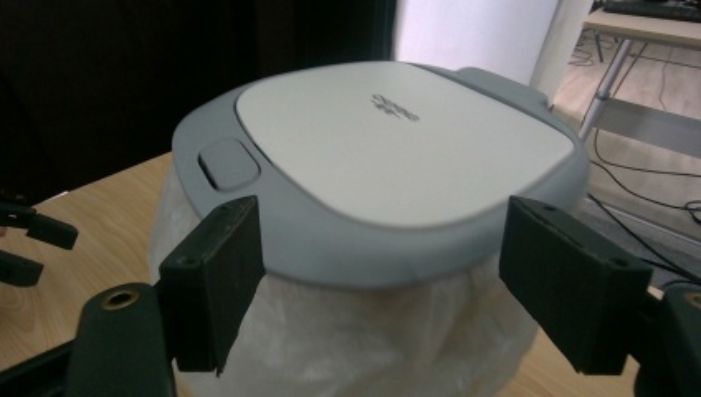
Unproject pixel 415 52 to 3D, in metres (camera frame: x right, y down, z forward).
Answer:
(0.336, -0.740, 1.799)

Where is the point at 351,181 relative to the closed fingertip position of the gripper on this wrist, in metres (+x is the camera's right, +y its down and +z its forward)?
(-0.008, -0.016, 0.042)

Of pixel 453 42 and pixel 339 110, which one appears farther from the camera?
pixel 453 42

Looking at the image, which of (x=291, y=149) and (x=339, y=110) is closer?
(x=291, y=149)

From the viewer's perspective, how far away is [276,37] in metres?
1.53

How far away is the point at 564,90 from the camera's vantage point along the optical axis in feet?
8.44

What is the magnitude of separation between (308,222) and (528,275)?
76 mm

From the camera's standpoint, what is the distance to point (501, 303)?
0.545 feet

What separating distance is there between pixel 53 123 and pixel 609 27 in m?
1.72

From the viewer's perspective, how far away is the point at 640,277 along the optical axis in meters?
0.07

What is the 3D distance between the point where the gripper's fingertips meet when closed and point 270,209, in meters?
0.04

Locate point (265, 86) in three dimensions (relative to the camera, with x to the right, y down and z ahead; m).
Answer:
(-0.053, -0.071, 0.226)

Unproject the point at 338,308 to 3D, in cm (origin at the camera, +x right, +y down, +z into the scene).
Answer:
(-0.4, 4.2, 13.7)

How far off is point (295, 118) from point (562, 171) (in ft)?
0.45

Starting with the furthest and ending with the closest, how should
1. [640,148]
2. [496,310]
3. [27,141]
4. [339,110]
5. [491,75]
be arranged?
[640,148], [27,141], [491,75], [339,110], [496,310]

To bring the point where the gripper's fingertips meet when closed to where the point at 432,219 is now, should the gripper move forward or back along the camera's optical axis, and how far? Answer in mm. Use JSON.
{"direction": "forward", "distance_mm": 27}

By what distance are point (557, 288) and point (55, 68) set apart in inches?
54.24

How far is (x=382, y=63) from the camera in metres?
0.26

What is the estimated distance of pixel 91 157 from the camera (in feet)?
4.00

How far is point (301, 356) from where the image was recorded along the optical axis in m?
0.15

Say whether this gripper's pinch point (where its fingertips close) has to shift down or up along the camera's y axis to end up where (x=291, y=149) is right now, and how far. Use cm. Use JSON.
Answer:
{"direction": "up", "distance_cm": 3.2}

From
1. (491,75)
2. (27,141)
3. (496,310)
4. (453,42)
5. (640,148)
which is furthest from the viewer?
(640,148)

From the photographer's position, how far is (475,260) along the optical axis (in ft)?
0.44

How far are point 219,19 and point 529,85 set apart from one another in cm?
133.1

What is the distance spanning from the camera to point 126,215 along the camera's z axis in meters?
0.49

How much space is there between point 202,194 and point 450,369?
0.459ft

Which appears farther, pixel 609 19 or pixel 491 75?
pixel 609 19
